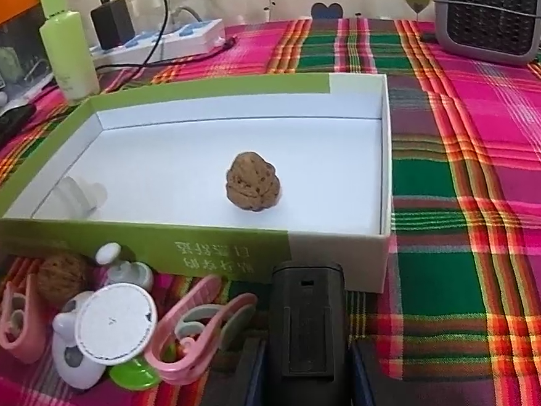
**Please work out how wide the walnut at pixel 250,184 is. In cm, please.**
2.7 centimetres

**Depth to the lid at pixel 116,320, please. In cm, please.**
12.4 centimetres from the camera.

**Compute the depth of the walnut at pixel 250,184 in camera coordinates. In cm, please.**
I'd estimate 18.2 centimetres.

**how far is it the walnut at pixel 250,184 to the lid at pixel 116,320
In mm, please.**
My estimate is 92 millimetres.

